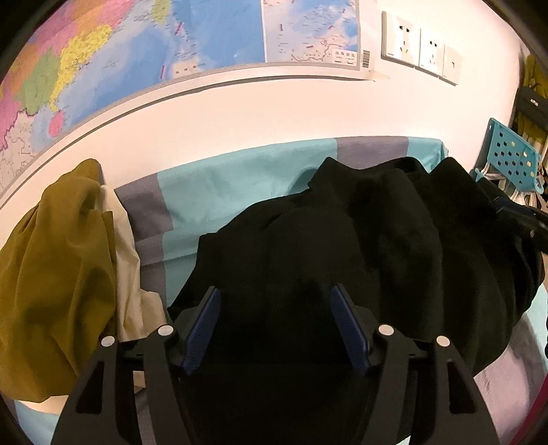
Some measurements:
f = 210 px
**Question:** Need depth of the spot at (156, 208) from the camera. In mm, please.
**Answer:** ~240 millimetres

**Question:** Estimate depth: the spot at (279, 187). In mm, please.
**Answer:** ~282 millimetres

**Question:** What distance separates the spot at (272, 252) from the camera, in mm?
**Answer:** ~154 millimetres

**Question:** depth from camera for the spot at (122, 215)
In mm, please.
**Answer:** ~194 millimetres

**Question:** What is the Euclidean distance between the spot at (156, 208) and the spot at (279, 187), in mm?
**Answer:** ~168 millimetres

